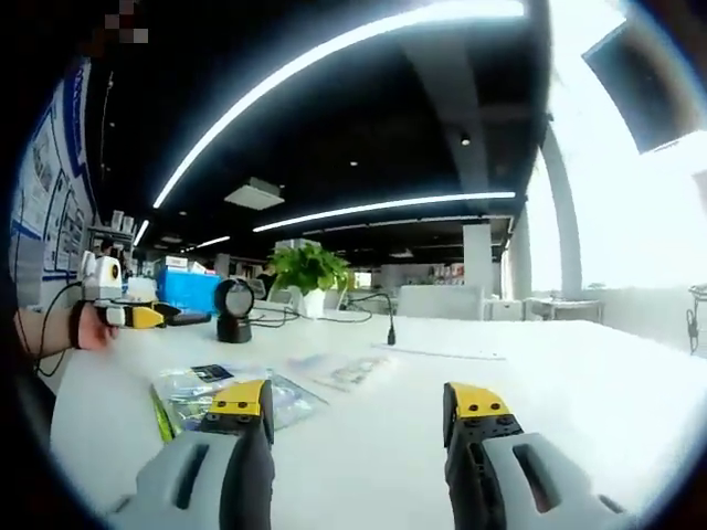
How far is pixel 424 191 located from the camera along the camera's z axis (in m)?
3.782

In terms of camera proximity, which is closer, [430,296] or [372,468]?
[372,468]

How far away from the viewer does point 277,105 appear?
6.453 ft

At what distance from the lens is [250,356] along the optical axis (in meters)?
0.347

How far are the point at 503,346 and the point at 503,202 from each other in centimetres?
444.8

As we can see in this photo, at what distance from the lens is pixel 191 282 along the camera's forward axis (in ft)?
1.973

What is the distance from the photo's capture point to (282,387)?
22.2 centimetres

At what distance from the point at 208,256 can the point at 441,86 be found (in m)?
6.562

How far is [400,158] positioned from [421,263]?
2.859 meters

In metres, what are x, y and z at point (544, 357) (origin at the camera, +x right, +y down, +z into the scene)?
(0.332, 0.160, 0.329)

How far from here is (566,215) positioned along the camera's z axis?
1633mm

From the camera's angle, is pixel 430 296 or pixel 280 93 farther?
pixel 280 93

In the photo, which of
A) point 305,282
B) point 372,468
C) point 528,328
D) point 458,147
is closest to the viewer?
point 372,468

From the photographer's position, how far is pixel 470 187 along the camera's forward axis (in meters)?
3.459

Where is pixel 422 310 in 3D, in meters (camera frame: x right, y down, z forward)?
(0.270, 0.190, 1.130)

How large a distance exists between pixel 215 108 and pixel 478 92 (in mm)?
2869

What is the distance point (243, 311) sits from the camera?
0.439 m

